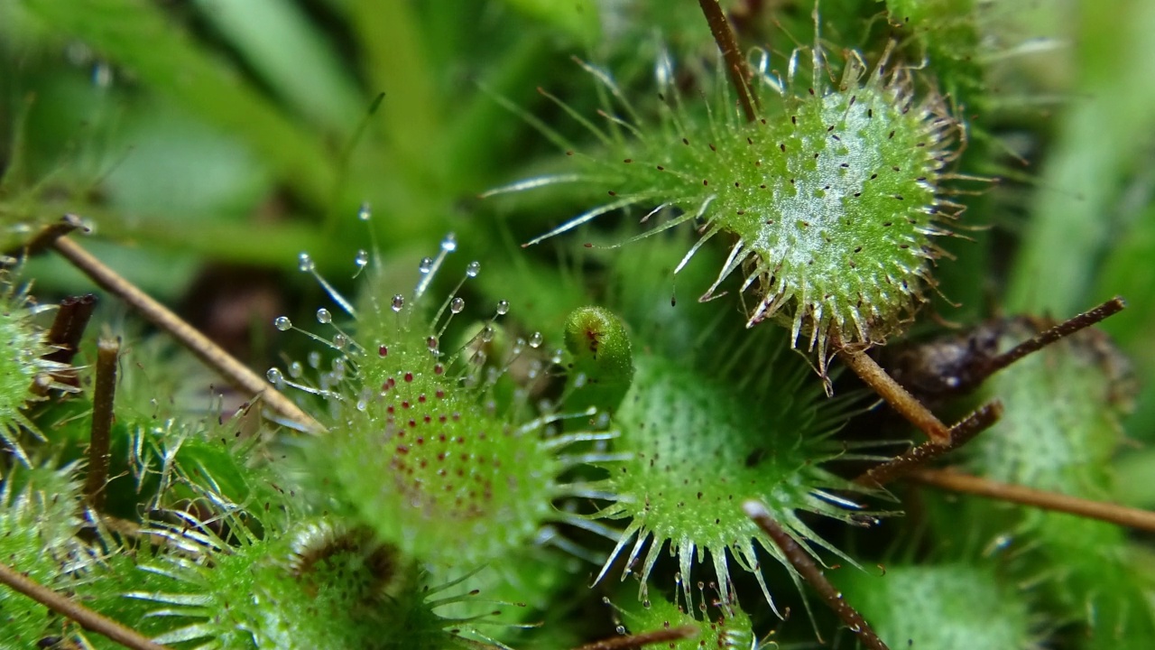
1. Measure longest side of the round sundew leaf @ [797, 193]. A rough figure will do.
1 cm
